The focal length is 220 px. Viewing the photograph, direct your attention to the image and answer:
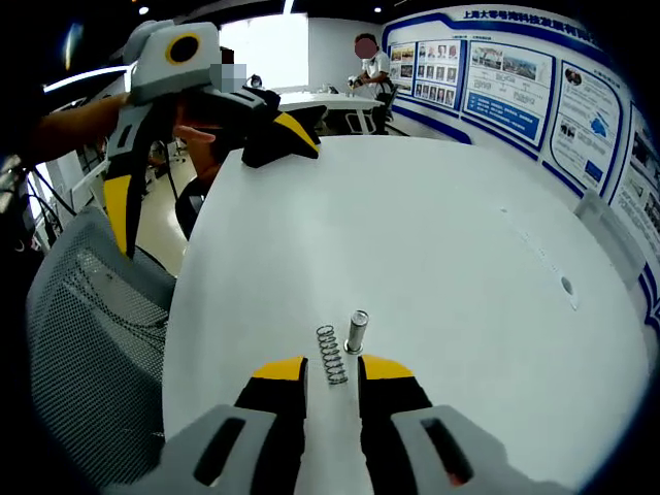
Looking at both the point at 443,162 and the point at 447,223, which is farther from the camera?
the point at 443,162

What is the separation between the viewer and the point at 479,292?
0.218 meters

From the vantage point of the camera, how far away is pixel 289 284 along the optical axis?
0.230 m

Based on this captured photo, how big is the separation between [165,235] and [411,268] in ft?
6.816

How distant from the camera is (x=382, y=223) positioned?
1.001 feet

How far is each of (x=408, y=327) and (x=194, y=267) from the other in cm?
26.5

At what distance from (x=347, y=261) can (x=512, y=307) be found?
0.222 metres

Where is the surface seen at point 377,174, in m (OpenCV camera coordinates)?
(0.091, -0.166, 0.420)

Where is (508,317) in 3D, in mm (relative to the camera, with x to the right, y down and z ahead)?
(209, 74, 191)

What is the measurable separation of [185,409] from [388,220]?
0.343 meters

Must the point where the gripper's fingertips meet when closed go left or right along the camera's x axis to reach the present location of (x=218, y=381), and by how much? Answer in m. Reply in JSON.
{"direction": "left", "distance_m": 0.107}

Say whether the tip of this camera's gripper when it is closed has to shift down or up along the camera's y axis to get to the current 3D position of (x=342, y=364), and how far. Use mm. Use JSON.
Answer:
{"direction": "down", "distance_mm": 30}

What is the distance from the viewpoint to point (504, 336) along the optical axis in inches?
6.86

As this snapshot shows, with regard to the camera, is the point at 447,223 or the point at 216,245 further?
the point at 447,223

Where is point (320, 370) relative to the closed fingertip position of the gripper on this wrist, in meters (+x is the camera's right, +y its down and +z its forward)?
(-0.015, 0.035, 0.040)

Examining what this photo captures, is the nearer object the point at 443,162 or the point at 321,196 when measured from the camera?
the point at 321,196

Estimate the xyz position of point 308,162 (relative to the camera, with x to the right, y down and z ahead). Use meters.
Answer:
(-0.057, -0.214, 0.467)

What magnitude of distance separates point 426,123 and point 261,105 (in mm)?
3457

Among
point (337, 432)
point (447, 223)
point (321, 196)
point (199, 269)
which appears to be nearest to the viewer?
point (337, 432)

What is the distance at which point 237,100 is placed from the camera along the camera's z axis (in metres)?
0.131

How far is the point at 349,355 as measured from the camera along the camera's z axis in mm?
176

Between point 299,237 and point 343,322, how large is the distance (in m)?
0.132

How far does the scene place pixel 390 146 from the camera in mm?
566

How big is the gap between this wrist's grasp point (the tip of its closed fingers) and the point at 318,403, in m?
0.062

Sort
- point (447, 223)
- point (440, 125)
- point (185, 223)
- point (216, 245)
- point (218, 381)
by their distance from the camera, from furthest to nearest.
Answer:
point (440, 125) → point (185, 223) → point (447, 223) → point (216, 245) → point (218, 381)

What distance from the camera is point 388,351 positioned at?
177 millimetres

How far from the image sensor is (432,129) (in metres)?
2.570
